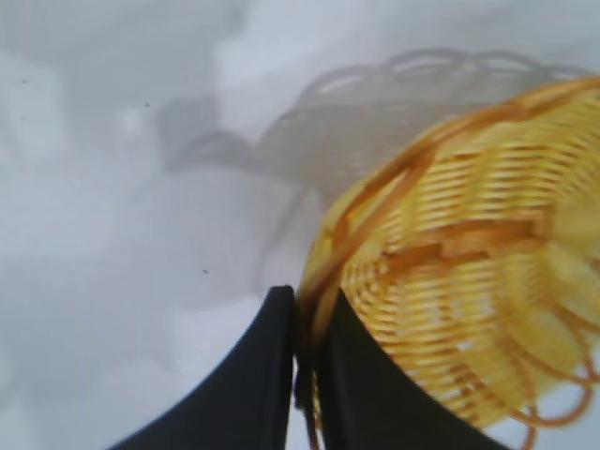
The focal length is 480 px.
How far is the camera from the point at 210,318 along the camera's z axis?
0.670 ft

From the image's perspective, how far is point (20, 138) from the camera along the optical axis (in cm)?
16.6

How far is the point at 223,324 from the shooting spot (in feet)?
0.678

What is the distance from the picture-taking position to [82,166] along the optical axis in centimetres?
17.3

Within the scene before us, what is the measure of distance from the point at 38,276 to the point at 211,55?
0.105 m

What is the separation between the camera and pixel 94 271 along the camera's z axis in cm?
18.7

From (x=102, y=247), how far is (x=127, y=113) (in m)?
0.052

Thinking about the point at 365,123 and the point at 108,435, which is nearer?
the point at 365,123

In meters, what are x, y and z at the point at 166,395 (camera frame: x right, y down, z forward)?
(-0.061, 0.080, 0.213)

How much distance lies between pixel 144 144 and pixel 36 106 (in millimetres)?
36

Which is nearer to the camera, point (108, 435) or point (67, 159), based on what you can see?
point (67, 159)

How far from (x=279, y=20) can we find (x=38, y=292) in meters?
0.135

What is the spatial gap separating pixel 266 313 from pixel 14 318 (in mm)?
134

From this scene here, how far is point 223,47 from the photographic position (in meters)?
0.168

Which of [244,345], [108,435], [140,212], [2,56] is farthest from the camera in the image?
[108,435]

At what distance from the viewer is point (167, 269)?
0.193m

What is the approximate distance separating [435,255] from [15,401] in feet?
0.586

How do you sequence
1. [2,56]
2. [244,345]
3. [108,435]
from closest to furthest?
[244,345] → [2,56] → [108,435]

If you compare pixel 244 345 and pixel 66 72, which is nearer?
pixel 244 345

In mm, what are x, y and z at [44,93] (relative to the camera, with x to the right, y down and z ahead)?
(-87, -40, 162)

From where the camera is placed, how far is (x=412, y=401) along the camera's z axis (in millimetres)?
74

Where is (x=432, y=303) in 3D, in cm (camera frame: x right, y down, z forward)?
(4.7, 3.4, 18.2)

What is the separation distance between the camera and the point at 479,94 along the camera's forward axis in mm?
189
